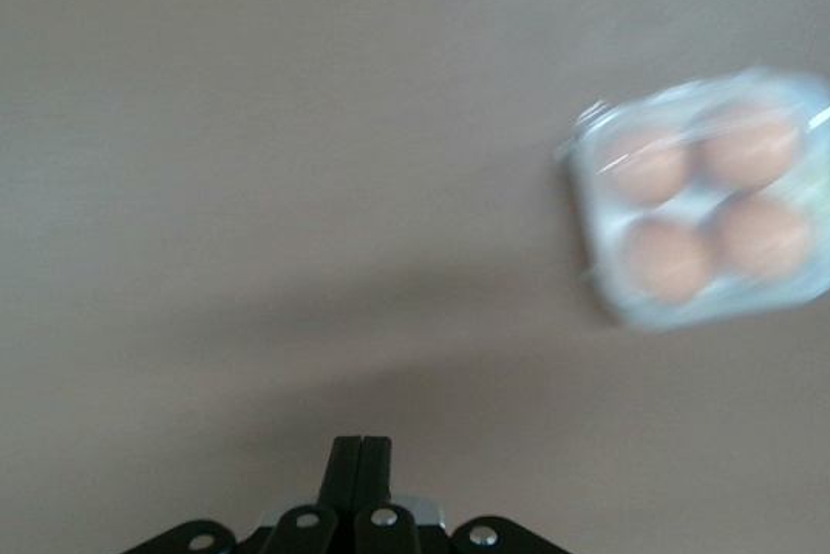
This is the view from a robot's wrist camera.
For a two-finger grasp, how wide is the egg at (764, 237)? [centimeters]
About 4.3 cm

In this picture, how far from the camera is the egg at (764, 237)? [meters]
About 0.265 m

